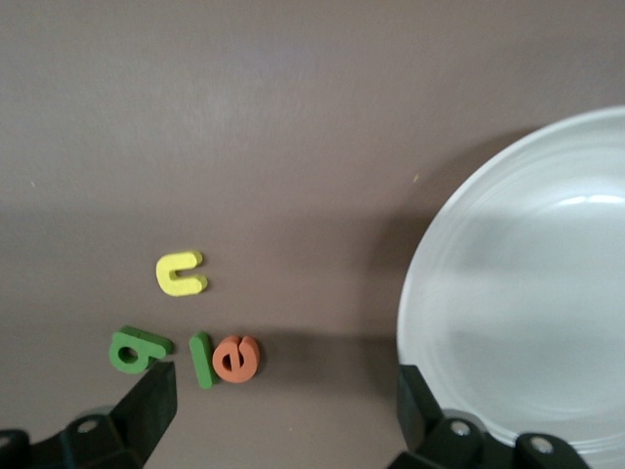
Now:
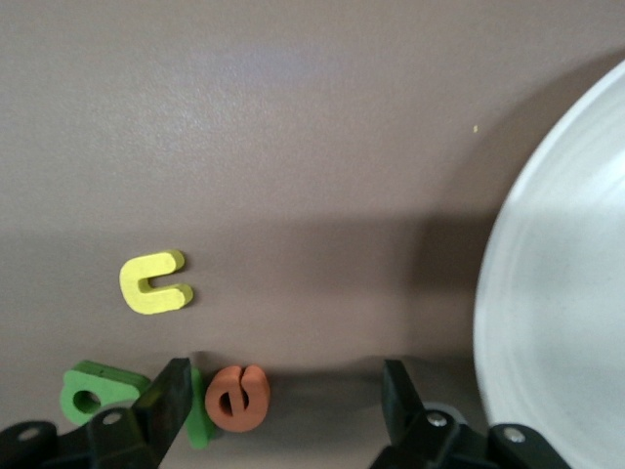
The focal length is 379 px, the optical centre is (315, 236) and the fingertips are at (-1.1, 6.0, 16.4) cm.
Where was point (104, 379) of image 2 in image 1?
[141, 340]
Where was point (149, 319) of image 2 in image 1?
[175, 300]
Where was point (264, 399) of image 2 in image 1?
[254, 360]
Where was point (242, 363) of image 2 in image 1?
[240, 333]
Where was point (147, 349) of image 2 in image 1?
[172, 320]
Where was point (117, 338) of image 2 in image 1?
[151, 311]
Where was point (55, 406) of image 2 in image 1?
[105, 357]
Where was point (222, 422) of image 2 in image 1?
[223, 375]
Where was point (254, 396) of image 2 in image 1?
[247, 357]
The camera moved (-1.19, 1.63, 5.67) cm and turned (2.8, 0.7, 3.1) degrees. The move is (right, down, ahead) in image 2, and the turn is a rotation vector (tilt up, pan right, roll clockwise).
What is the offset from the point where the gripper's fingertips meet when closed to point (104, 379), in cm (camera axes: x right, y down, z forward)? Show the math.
In image 1: (141, 340)
Lens distortion: small
Corrected for the turn = (141, 340) rotated by (-2.8, -0.7, -3.1) degrees = (139, 371)
Disparity in x = 139 - 104 = 35 px
Pixels from centre = 139 - 315 = -176 px
Depth = (focal length · move right - pixels from centre · move ahead) / disparity = (379 · (-1.19) - (-176) · 5.67) / 35 = (-451.01 - (-997.92)) / 35 = 546.91 / 35 = 15.6 cm
Right of the camera ≈ -8.8 cm
Down from the camera ≈ 6.0 cm
From the fingertips = (right, down, depth) - fingertips = (-8.8, 6.0, 15.6) - (-1.1, 6.0, 16.4) = (-7.7, 0.0, -0.8) cm
Is that point where the fingertips would close? no
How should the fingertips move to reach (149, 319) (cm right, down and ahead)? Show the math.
In image 1: (175, 300)
Lens distortion: small
Corrected for the turn = (175, 300) rotated by (-2.8, -0.7, -3.1) degrees = (173, 327)
Disparity in x = 173 - 149 = 24 px
Pixels from centre = 173 - 315 = -142 px
Depth = (focal length · move right - pixels from centre · move ahead) / disparity = (379 · (-1.19) - (-142) · 5.67) / 24 = (-451.01 - (-805.14)) / 24 = 354.13 / 24 = 14.8 cm
Right of the camera = (x - centre x) · depth / focal length = (149 - 315) · 14.8 / 379 = -6.5 cm
Down from the camera = (y - centre y) · depth / focal length = (319 - 236) · 14.8 / 379 = 3.2 cm
From the fingertips = (right, down, depth) - fingertips = (-6.5, 3.2, 14.8) - (-1.1, 6.0, 16.4) = (-5.4, -2.8, -1.6) cm
Is that point where the fingertips would close? no
